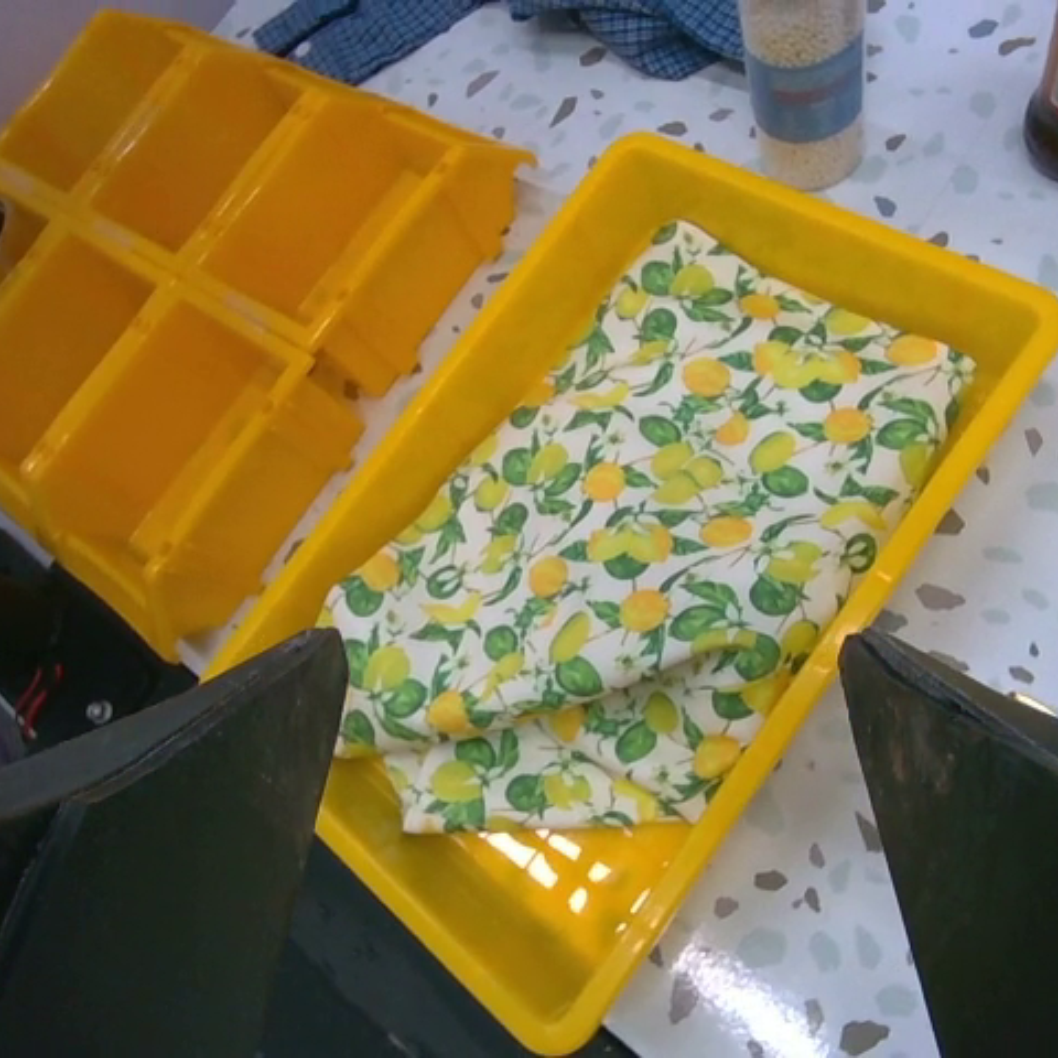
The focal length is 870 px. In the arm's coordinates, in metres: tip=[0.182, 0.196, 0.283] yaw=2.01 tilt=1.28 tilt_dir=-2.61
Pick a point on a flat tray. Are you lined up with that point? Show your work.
Flat tray: at (558, 953)
Spot straight below the gripper: (757, 783)
Offset right in the image ≈ -0.100 m
Offset up in the image ≈ -0.065 m
Image right, in the arm's axes = (cos(yaw), sin(yaw)) = (cos(2.01), sin(2.01)) = (-0.425, 0.905)
Image up, in the arm's axes = (-sin(yaw), cos(yaw)) = (-0.905, -0.425)
Move = offset right × image right + offset up × image up = -0.100 × (-0.425, 0.905) + (-0.065) × (-0.905, -0.425) = (0.101, -0.063) m
New position = tip + move = (0.182, 0.196) + (0.101, -0.063) = (0.283, 0.133) m
Length of the move = √(0.101² + (-0.063)²) = 0.119 m
Lined up (within 0.02 m)? 0.119 ≥ 0.02, so no
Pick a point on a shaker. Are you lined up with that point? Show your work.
Shaker: at (801, 91)
Spot straight below the gripper: (757, 783)
Offset right in the image ≈ 0.047 m
Offset up in the image ≈ 0.321 m
Image right, in the arm's axes = (cos(yaw), sin(yaw)) = (cos(2.01), sin(2.01)) = (-0.425, 0.905)
Image up, in the arm's axes = (-sin(yaw), cos(yaw)) = (-0.905, -0.425)
Move = offset right × image right + offset up × image up = 0.047 × (-0.425, 0.905) + 0.321 × (-0.905, -0.425) = (-0.310, -0.094) m
New position = tip + move = (0.182, 0.196) + (-0.310, -0.094) = (-0.128, 0.102) m
Length of the move = √((-0.310)² + (-0.094)²) = 0.324 m
Lined up (within 0.02 m)? 0.324 ≥ 0.02, so no
